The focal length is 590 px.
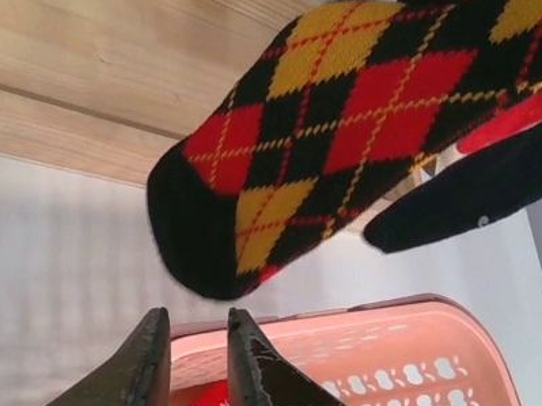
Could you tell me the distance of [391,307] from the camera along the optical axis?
332 mm

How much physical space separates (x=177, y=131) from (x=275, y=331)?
0.900 ft

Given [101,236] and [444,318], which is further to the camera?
[101,236]

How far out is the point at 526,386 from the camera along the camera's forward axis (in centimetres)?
74.5

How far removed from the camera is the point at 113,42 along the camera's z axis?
0.49m

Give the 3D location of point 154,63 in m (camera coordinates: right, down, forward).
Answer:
(-0.103, -0.121, 0.511)

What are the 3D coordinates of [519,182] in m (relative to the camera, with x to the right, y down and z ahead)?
(0.099, -0.007, 0.247)

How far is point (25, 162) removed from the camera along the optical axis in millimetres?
396

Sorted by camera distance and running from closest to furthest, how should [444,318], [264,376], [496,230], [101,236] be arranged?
[264,376], [444,318], [101,236], [496,230]

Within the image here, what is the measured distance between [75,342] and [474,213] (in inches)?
10.26

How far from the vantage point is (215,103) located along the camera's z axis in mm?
544

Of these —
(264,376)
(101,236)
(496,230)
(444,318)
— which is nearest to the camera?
(264,376)

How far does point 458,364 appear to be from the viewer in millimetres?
382

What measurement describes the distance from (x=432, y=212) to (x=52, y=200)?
0.865 feet

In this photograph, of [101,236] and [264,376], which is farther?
[101,236]

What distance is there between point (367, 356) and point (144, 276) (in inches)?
6.74

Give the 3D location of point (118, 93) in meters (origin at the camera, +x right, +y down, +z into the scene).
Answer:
(-0.125, -0.089, 0.472)

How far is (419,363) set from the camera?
39.7cm

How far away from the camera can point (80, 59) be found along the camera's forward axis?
0.46 metres

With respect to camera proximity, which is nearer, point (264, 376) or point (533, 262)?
point (264, 376)

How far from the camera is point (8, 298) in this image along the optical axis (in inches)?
13.93

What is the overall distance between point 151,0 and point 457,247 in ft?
1.54

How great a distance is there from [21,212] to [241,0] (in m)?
0.34
